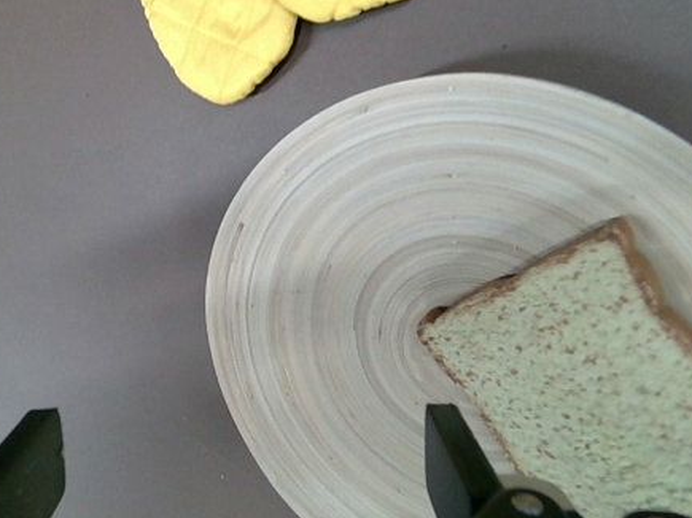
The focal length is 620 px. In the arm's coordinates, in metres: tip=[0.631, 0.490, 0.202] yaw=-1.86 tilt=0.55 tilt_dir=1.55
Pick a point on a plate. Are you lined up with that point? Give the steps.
Plate: pixel (420, 189)
Spot straight below the gripper: (442, 227)
Offset right in the picture ≈ -0.011 m
Offset up in the picture ≈ 0.021 m
Picture right, in the arm's axes = (cos(yaw), sin(yaw)) = (cos(-1.86), sin(-1.86)) = (-0.285, -0.958)
Picture up, in the arm's axes = (-sin(yaw), cos(yaw)) = (0.958, -0.285)
Move = offset right × picture right + offset up × picture up = -0.011 × (-0.285, -0.958) + 0.021 × (0.958, -0.285) = (0.023, 0.005) m
Target = tip + move = (0.631, 0.490) + (0.023, 0.005) = (0.654, 0.495) m
Distance to move = √(0.023² + 0.005²) = 0.024 m
Lined up (within 0.02 m)? 0.024 ≥ 0.02, so no
